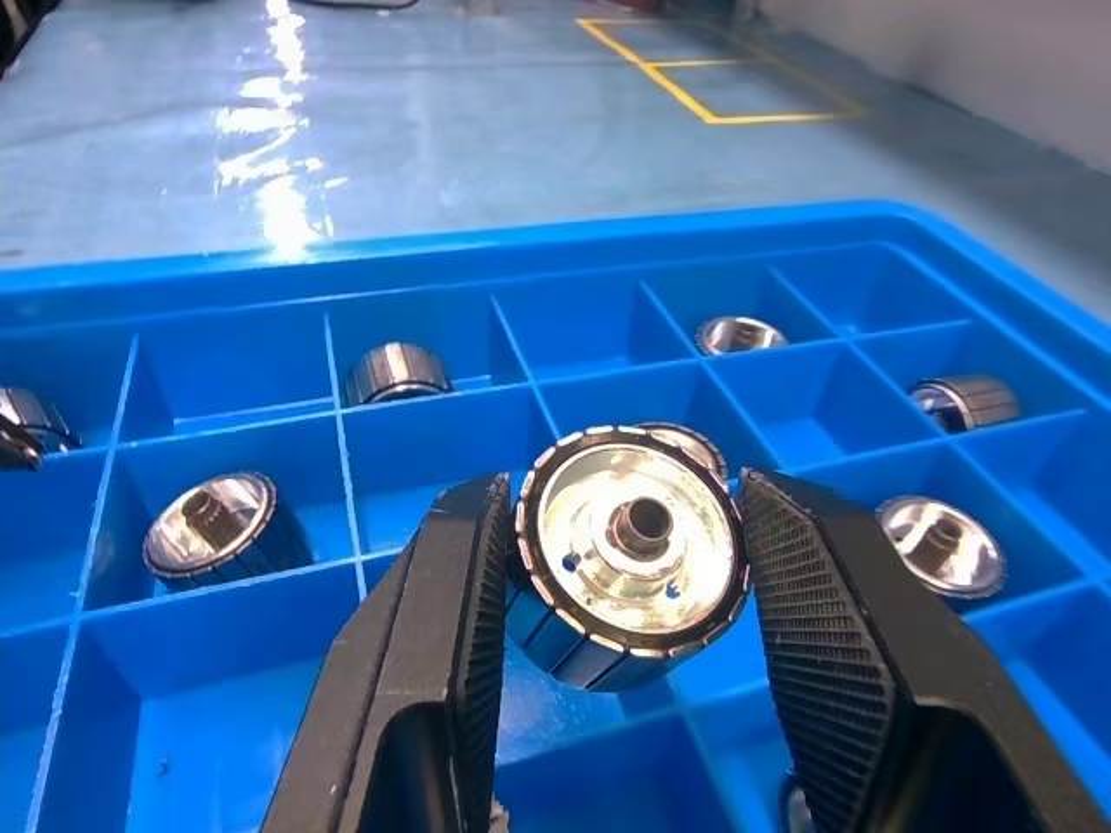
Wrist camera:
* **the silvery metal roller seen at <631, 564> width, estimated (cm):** 3.2
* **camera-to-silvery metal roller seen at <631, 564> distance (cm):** 9.0
